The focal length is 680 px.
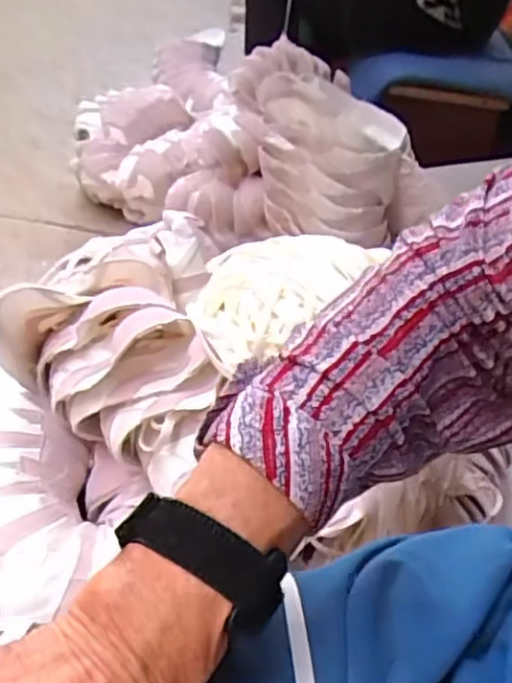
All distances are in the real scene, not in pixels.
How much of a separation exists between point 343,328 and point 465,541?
16.1 cm

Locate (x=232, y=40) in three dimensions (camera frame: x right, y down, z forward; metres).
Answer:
(-0.062, -0.803, 1.825)

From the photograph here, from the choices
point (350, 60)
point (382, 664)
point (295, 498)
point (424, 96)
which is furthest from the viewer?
point (350, 60)

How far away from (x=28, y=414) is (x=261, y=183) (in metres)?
0.609

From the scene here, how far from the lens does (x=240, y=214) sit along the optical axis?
1.159 metres

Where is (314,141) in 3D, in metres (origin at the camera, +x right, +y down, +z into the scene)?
(0.089, -0.300, 1.020)

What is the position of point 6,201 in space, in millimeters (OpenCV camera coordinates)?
(-495, -278, 1364)

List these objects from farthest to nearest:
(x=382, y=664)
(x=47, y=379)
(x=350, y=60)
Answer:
(x=350, y=60), (x=47, y=379), (x=382, y=664)

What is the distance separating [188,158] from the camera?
130.1 cm

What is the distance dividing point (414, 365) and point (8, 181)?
1.314m

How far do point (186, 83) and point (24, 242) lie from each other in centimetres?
72.1

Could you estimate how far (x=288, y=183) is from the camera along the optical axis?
106.4cm

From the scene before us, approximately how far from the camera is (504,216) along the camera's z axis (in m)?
0.274

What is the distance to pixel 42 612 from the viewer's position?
0.568m

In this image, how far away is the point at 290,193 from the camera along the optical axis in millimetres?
1071

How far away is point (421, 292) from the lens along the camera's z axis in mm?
283

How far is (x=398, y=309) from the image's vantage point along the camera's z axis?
282 mm

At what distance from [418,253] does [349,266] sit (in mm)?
342

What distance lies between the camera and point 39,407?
73.1 centimetres

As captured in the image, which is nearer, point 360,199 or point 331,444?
point 331,444

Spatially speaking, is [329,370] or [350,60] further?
[350,60]

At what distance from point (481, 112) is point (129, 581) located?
4.400ft

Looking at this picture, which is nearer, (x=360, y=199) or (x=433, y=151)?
(x=360, y=199)
